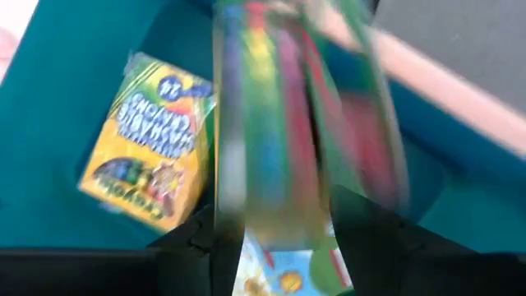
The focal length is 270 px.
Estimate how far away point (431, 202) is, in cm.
17.2
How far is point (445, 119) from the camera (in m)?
0.125
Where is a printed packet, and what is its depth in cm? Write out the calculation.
Position in the image: (145, 173)
Edges: (129, 214), (186, 72)
Size in pixels = sqrt((186 - 129)**2 + (214 - 72)**2) = 153 px
Actual size ~ 9.9 cm
Distance = focal length * actual size / size in pixels = 270 * 9.9 / 153 = 17.5 cm
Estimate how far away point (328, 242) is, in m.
0.163
